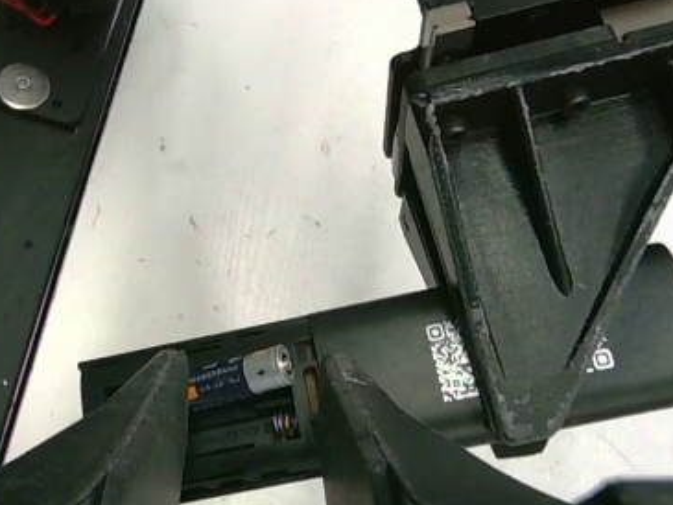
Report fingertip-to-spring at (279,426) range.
around 1.1 inches
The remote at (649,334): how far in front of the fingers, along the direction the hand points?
around 0.6 inches
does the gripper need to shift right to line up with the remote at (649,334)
yep
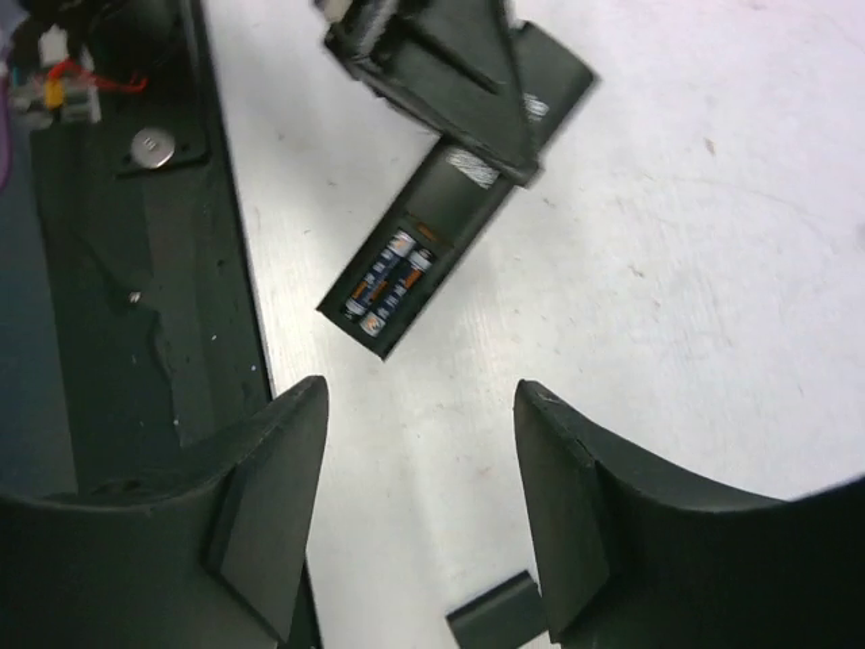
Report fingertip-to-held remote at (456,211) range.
around 3.8 inches
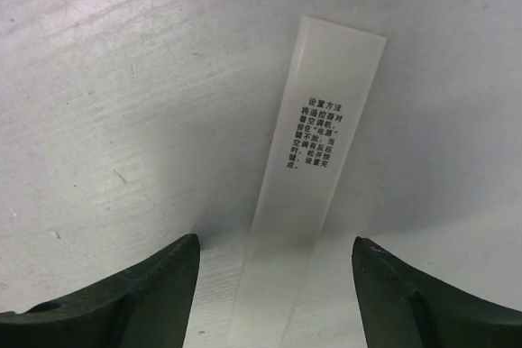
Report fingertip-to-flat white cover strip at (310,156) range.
around 1.6 inches
